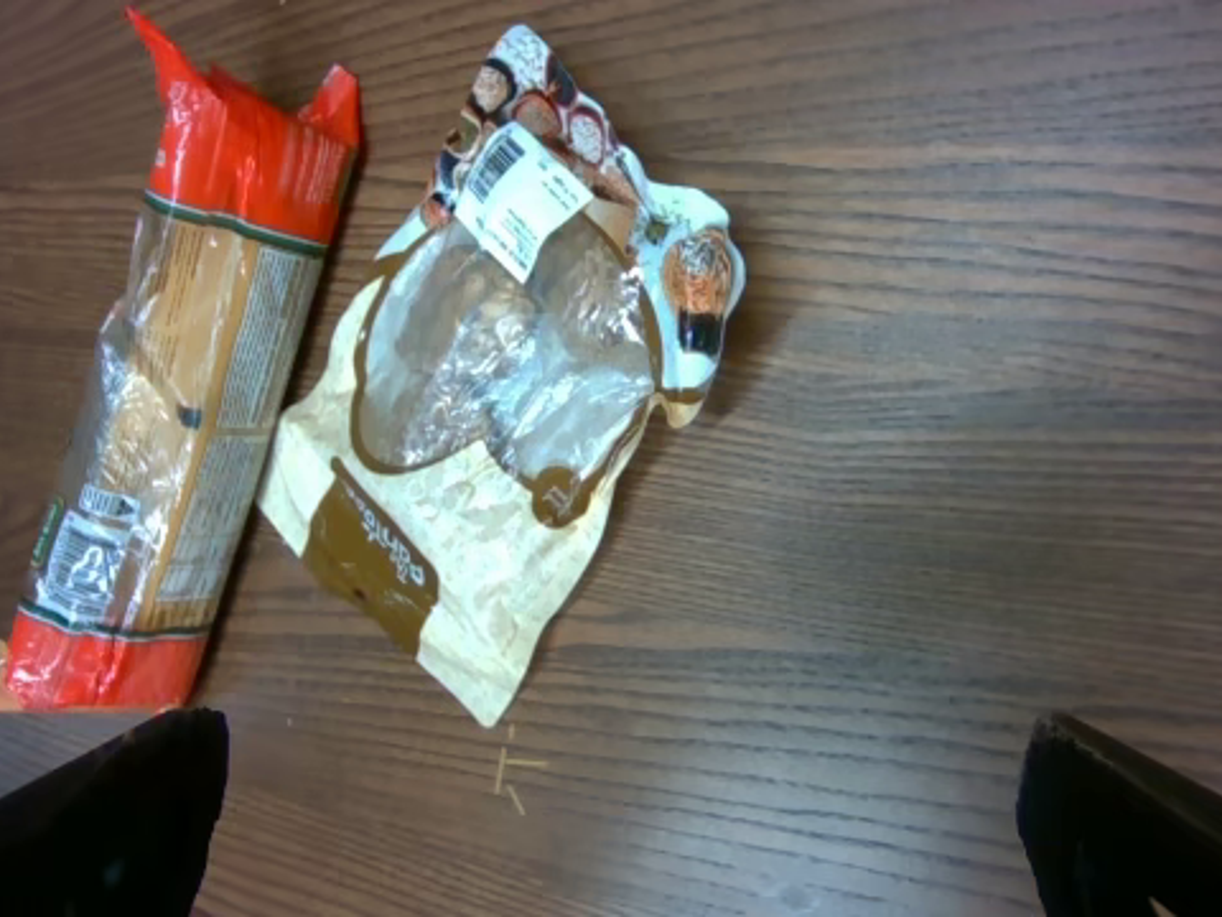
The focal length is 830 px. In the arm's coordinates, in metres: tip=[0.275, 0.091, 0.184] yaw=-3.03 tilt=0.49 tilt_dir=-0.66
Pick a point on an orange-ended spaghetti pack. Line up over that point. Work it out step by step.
Orange-ended spaghetti pack: pixel (253, 164)
Where the gripper would land: (831, 508)
Offset right in the picture ≈ -0.203 m
Offset up in the picture ≈ 0.121 m
Picture right, in the arm's axes = (cos(yaw), sin(yaw)) = (cos(-3.03), sin(-3.03)) = (-0.994, -0.111)
Picture up, in the arm's axes = (-sin(yaw), cos(yaw)) = (0.111, -0.994)
Move = offset right · picture right + offset up · picture up = -0.203 · (-0.994, -0.111) + 0.121 · (0.111, -0.994) = (0.215, -0.098) m
Target = tip + move = (0.275, 0.091) + (0.215, -0.098) = (0.490, -0.007) m
Distance to move = √(0.215² + (-0.098)²) = 0.236 m
Lined up before the move (within 0.02 m)? 0.236 ≥ 0.02, so no
